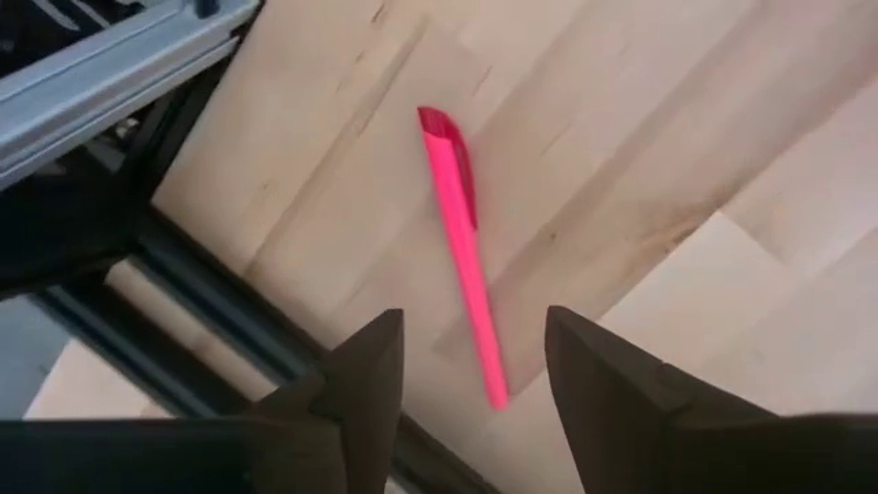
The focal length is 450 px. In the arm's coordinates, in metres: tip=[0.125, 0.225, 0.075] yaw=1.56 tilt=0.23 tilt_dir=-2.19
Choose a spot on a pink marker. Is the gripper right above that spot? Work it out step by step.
Pink marker: at (461, 247)
Going straight down, the gripper lands at: (497, 248)
Offset right in the image ~ -0.014 m
Offset up in the image ~ 0.002 m
Image right, in the arm's axes = (cos(yaw), sin(yaw)) = (cos(1.56), sin(1.56)) = (0.011, 1.000)
Image up, in the arm's axes = (-sin(yaw), cos(yaw)) = (-1.000, 0.011)
Move = offset right * image right + offset up * image up = -0.014 * (0.011, 1.000) + 0.002 * (-1.000, 0.011) = (-0.002, -0.014) m
Goal = tip + move = (0.125, 0.225) + (-0.002, -0.014) = (0.123, 0.211) m
Distance to move = sqrt((-0.002)**2 + (-0.014)**2) = 0.014 m
Lined up (within 0.02 m)? 0.014 < 0.02, so yes
